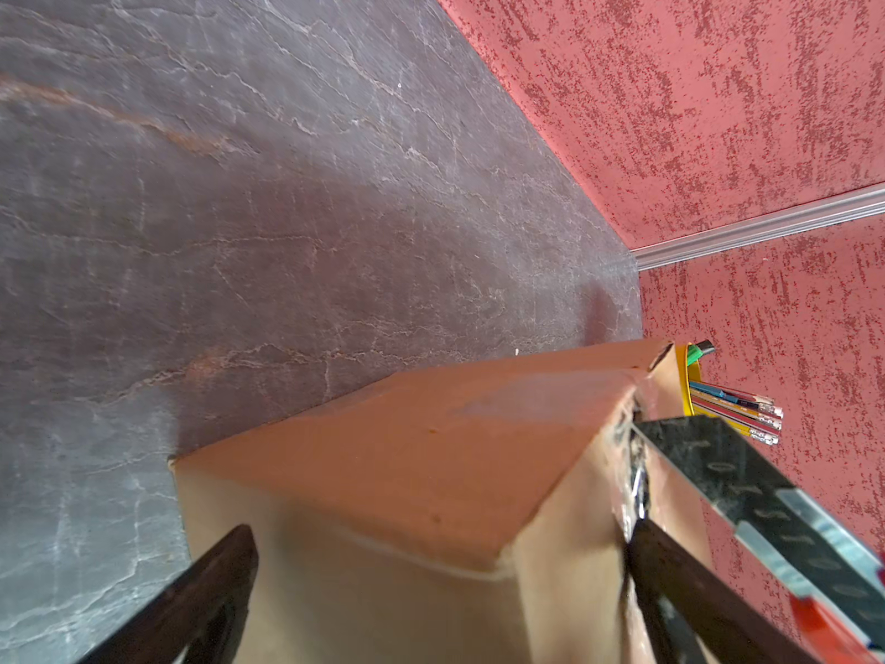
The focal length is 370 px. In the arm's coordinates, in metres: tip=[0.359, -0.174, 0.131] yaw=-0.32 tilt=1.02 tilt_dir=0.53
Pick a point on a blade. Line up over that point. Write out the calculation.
Blade: pixel (797, 540)
Going straight down, the gripper lands at: (438, 545)
Gap right in the picture ≈ 0.049 m
Gap up in the picture ≈ 0.002 m
Picture right, in the arm's axes = (cos(yaw), sin(yaw)) = (cos(-0.32), sin(-0.32)) = (0.949, -0.315)
Picture up, in the arm's axes = (-sin(yaw), cos(yaw)) = (0.315, 0.949)
Move = gap right × picture right + gap up × picture up = 0.049 × (0.949, -0.315) + 0.002 × (0.315, 0.949) = (0.047, -0.014) m
Goal = tip + move = (0.359, -0.174) + (0.047, -0.014) = (0.406, -0.188) m
Length of the move = √(0.047² + (-0.014)²) = 0.049 m
Already lined up (within 0.02 m)? 0.049 ≥ 0.02, so no
